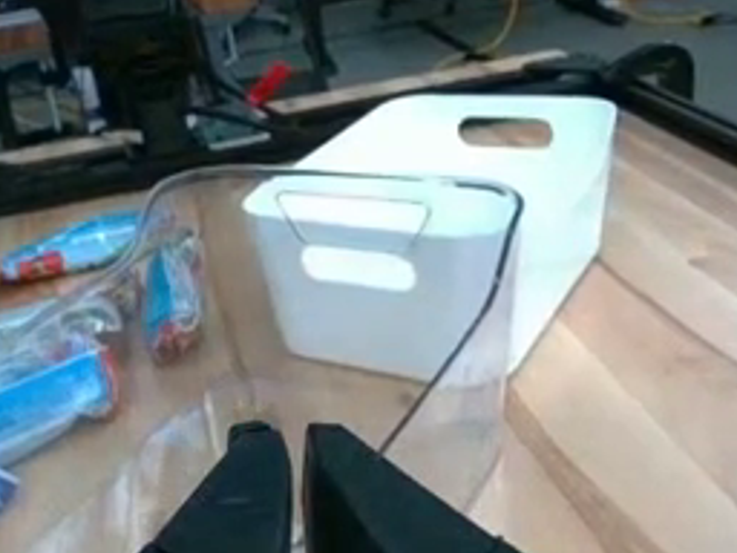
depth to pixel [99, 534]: 37 cm
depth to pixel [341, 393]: 45 cm
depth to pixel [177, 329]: 49 cm
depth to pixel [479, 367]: 41 cm
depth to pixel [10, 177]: 74 cm
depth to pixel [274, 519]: 8 cm
